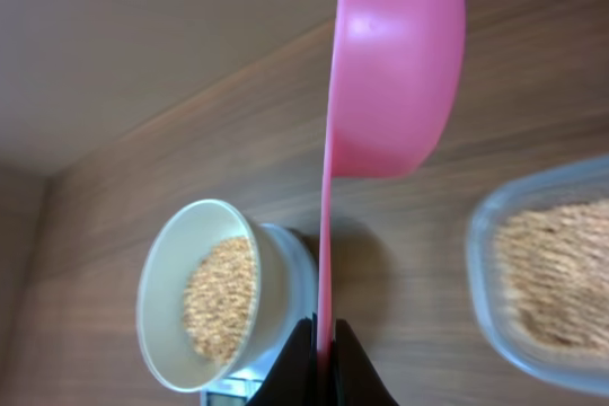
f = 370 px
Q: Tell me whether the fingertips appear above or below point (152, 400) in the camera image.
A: Above.
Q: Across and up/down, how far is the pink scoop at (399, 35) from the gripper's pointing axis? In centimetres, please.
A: right 2, up 7
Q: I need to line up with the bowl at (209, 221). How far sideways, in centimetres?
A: left 12
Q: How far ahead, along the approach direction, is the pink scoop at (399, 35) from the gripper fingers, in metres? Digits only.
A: 0.04
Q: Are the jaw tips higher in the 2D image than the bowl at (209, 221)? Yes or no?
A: No.
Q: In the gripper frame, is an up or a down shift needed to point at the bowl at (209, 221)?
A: down
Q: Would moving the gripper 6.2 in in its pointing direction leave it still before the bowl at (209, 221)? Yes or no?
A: Yes.
